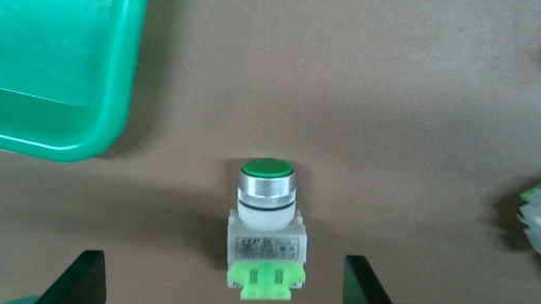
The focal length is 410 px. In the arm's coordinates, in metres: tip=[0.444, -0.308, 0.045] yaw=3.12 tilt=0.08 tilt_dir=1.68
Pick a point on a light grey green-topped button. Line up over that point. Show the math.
Light grey green-topped button: at (266, 225)
Going straight down, the gripper lands at: (227, 254)
Offset right in the picture ≈ 0.018 m
Offset up in the picture ≈ 0.013 m
Picture right, in the arm's axes = (cos(yaw), sin(yaw)) = (cos(3.12), sin(3.12)) = (-1.000, 0.022)
Picture up, in the arm's axes = (-sin(yaw), cos(yaw)) = (-0.022, -1.000)
Move = offset right · picture right + offset up · picture up = 0.018 · (-1.000, 0.022) + 0.013 · (-0.022, -1.000) = (-0.018, -0.013) m
New position = tip + move = (0.444, -0.308) + (-0.018, -0.013) = (0.426, -0.321) m
Length of the move = √((-0.018)² + (-0.013)²) = 0.022 m
Lined up before moving (within 0.02 m)? 0.022 ≥ 0.02, so no
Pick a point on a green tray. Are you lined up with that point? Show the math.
Green tray: at (134, 25)
Going straight down, the gripper lands at: (227, 254)
Offset right in the picture ≈ -0.034 m
Offset up in the picture ≈ 0.101 m
Picture right, in the arm's axes = (cos(yaw), sin(yaw)) = (cos(3.12), sin(3.12)) = (-1.000, 0.022)
Picture up, in the arm's axes = (-sin(yaw), cos(yaw)) = (-0.022, -1.000)
Move = offset right · picture right + offset up · picture up = -0.034 · (-1.000, 0.022) + 0.101 · (-0.022, -1.000) = (0.032, -0.102) m
New position = tip + move = (0.444, -0.308) + (0.032, -0.102) = (0.476, -0.410) m
Length of the move = √(0.032² + (-0.102)²) = 0.107 m
Lined up (within 0.02 m)? 0.107 ≥ 0.02, so no
